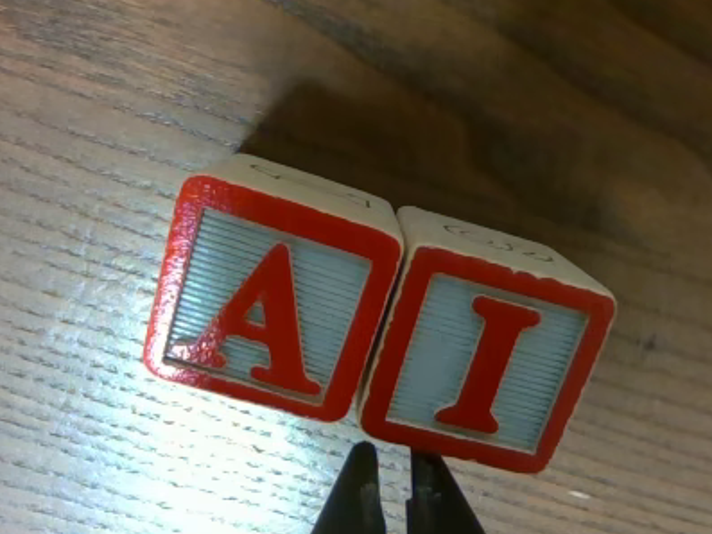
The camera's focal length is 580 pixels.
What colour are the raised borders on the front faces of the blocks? The borders are red.
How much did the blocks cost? Can't tell from the photo.
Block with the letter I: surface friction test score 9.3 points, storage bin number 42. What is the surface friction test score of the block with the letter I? 9.3 points
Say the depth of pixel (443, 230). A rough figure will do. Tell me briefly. Close to 89 mm.
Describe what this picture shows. Two toy letter blocks sit side by side on a wood-grain surface, with the dark tips of a gripper at the bottom edge.
